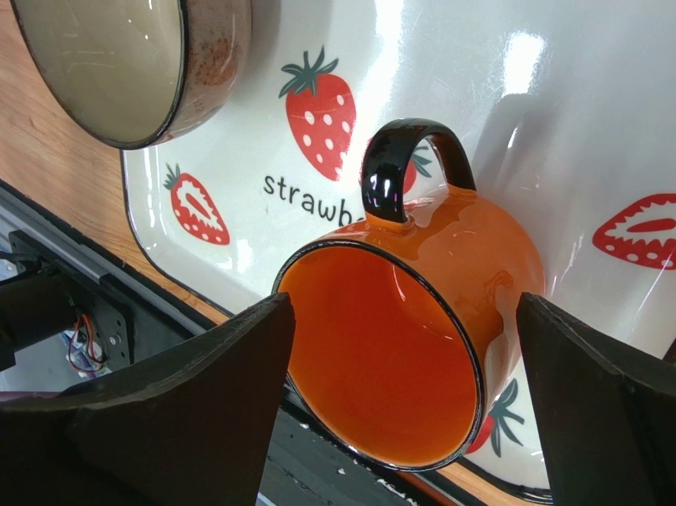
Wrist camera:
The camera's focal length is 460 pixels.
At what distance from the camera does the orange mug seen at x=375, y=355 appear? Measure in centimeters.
20.3
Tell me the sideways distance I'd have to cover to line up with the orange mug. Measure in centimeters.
1.3 to the left
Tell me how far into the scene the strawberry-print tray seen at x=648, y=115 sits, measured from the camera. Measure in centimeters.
16.2
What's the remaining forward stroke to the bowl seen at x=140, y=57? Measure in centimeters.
16.1
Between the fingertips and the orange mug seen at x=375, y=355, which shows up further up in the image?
the fingertips
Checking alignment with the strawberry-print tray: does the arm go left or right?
right
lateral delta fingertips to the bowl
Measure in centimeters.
14.8 to the left
